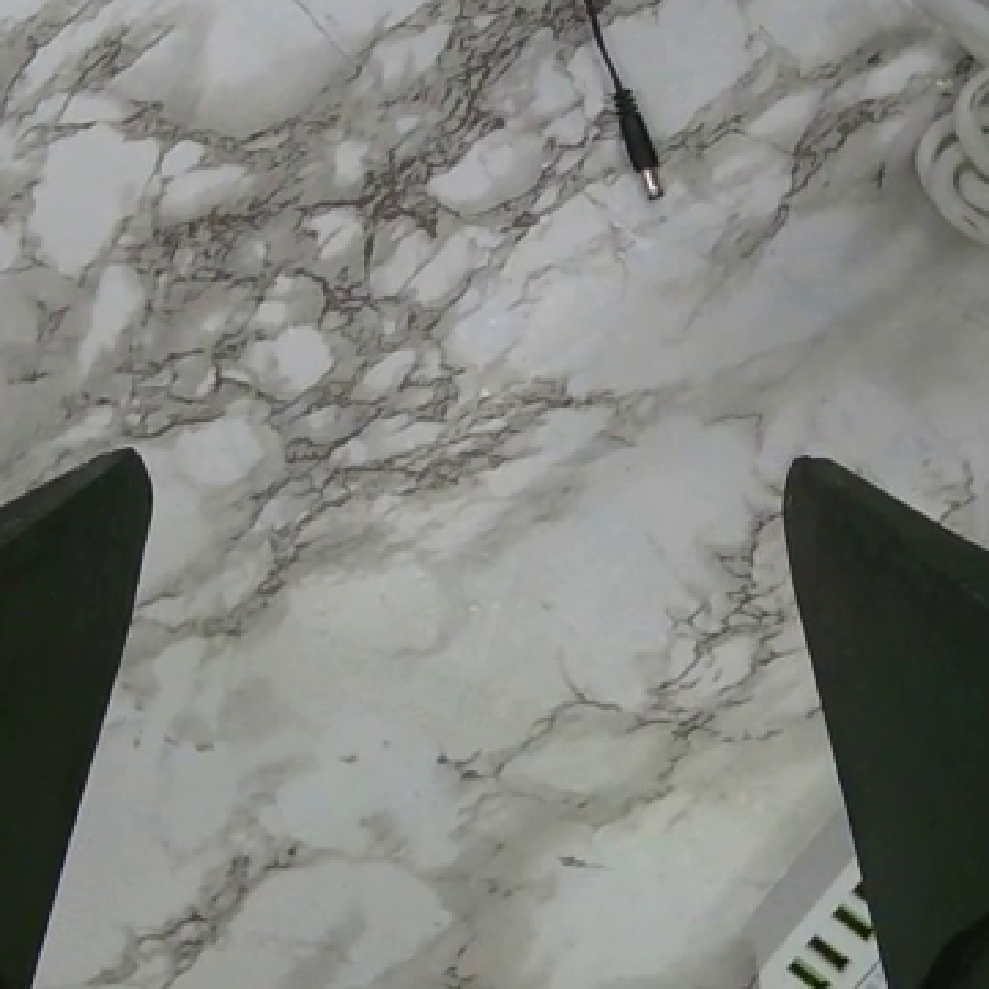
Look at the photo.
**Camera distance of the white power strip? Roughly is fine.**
Roughly 318 mm.

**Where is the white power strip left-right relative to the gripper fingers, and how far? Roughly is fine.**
Right 96 mm.

